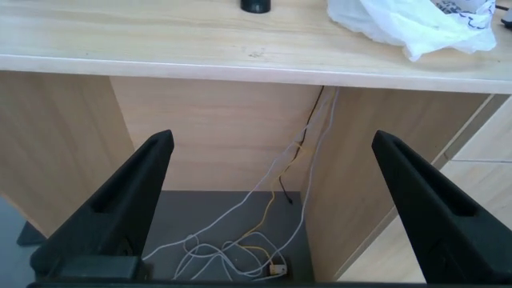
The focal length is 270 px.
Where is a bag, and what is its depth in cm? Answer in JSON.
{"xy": [424, 25], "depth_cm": 33.1}
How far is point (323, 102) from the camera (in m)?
0.935
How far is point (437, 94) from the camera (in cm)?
47.2
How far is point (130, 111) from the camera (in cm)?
94.4
